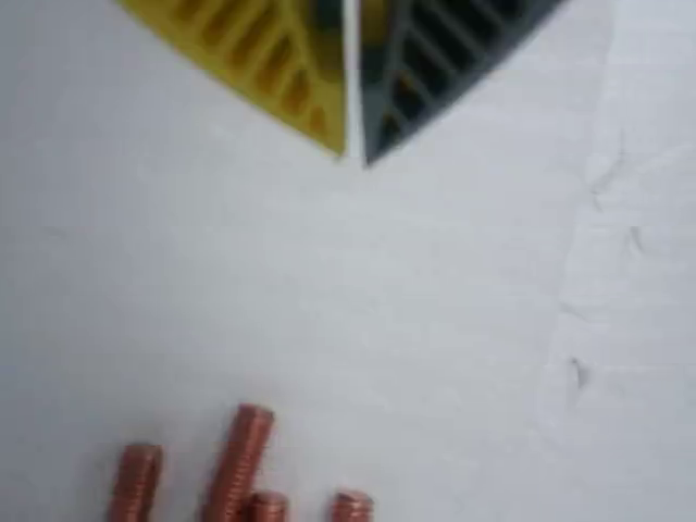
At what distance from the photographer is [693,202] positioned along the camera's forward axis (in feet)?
0.717

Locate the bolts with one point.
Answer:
(234, 468)

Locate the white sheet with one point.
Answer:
(457, 326)
